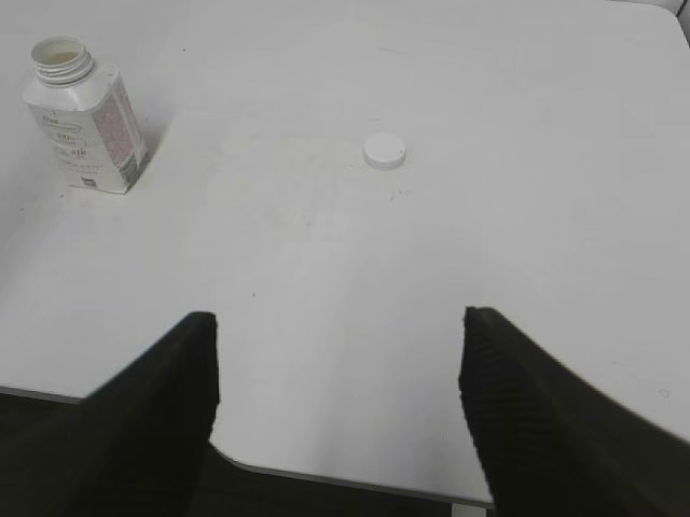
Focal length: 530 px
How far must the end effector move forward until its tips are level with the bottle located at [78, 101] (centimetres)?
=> 29.1 cm
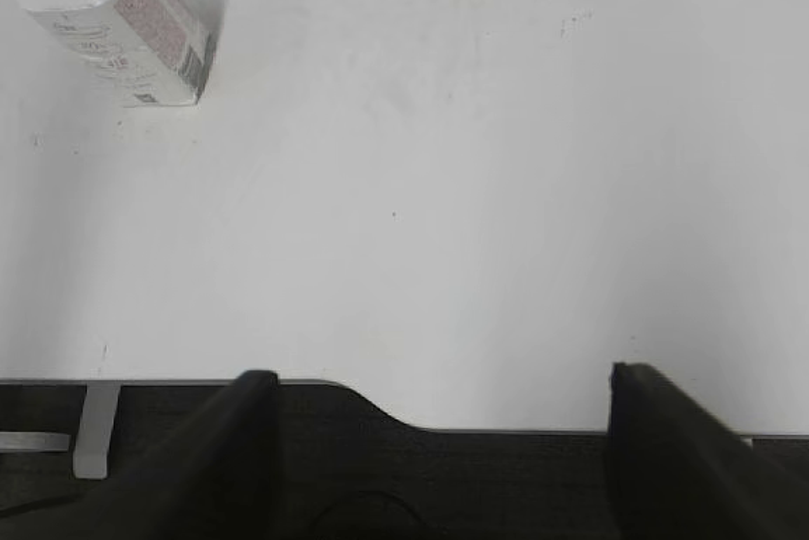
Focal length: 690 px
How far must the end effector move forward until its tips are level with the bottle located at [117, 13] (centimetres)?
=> 28.5 cm
